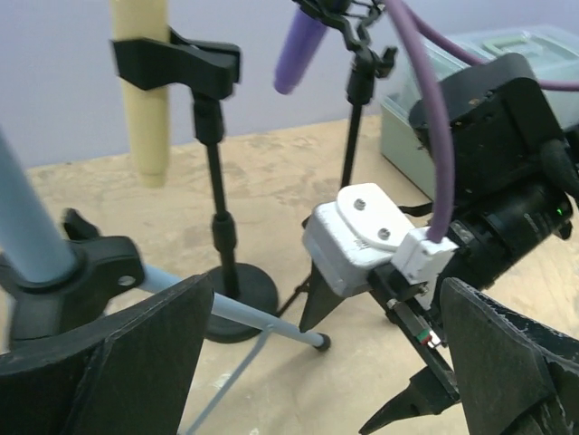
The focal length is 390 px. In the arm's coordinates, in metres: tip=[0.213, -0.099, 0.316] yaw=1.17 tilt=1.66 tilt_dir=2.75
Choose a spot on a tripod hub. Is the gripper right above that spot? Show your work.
Tripod hub: at (65, 282)
Going straight down, the gripper lands: below the picture
Error right in the picture ≈ -0.107 m
Error up in the picture ≈ 0.008 m
Picture right, in the arm's axes = (cos(yaw), sin(yaw)) = (cos(1.17), sin(1.17)) = (0.390, 0.921)
Picture up, in the arm's axes = (-sin(yaw), cos(yaw)) = (-0.921, 0.390)
Move = error right × picture right + error up × picture up = -0.107 × (0.390, 0.921) + 0.008 × (-0.921, 0.390) = (-0.049, -0.095) m
Goal = tip + move = (0.213, -0.099) + (-0.049, -0.095) = (0.164, -0.194) m
Distance to move = √((-0.049)² + (-0.095)²) = 0.107 m
Lined up (within 0.02 m)? 0.107 ≥ 0.02, so no
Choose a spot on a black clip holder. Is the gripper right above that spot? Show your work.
Black clip holder: at (178, 66)
Going straight down, the gripper lands: below the picture
Error right in the picture ≈ -0.108 m
Error up in the picture ≈ 0.176 m
Picture right, in the arm's axes = (cos(yaw), sin(yaw)) = (cos(1.17), sin(1.17)) = (0.390, 0.921)
Picture up, in the arm's axes = (-sin(yaw), cos(yaw)) = (-0.921, 0.390)
Move = error right × picture right + error up × picture up = -0.108 × (0.390, 0.921) + 0.176 × (-0.921, 0.390) = (-0.204, -0.031) m
Goal = tip + move = (0.213, -0.099) + (-0.204, -0.031) = (0.009, -0.130) m
Distance to move = √((-0.204)² + (-0.031)²) = 0.206 m
Lined up (within 0.02 m)? 0.206 ≥ 0.02, so no
